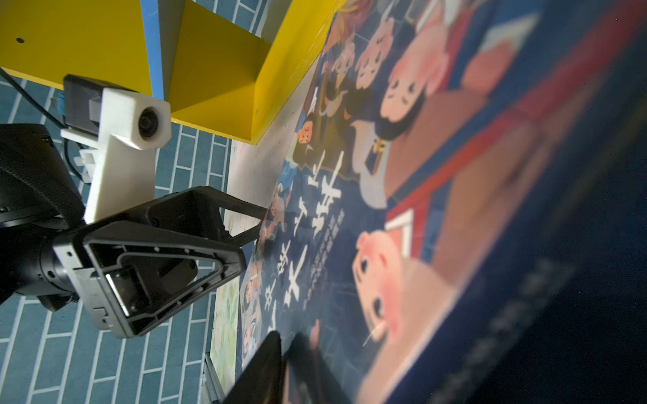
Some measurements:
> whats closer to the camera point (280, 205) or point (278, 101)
Point (280, 205)
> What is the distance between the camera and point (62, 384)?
44.9 centimetres
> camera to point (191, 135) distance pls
65.5 centimetres
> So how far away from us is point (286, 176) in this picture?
17.5 centimetres
